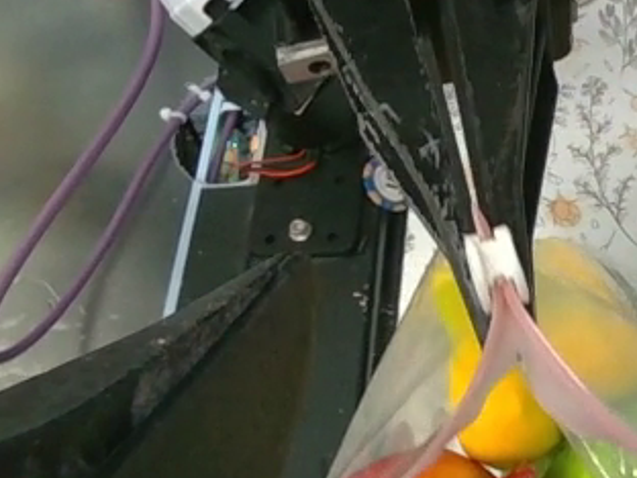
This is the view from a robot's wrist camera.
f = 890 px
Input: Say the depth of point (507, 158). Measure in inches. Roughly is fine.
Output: 7 in
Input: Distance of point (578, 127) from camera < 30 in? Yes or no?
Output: yes
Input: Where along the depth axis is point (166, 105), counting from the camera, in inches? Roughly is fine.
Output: 26 in
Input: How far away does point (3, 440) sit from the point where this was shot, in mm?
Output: 81 mm
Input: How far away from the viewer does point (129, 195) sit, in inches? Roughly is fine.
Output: 25 in
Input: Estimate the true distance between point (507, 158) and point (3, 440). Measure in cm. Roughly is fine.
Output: 12 cm
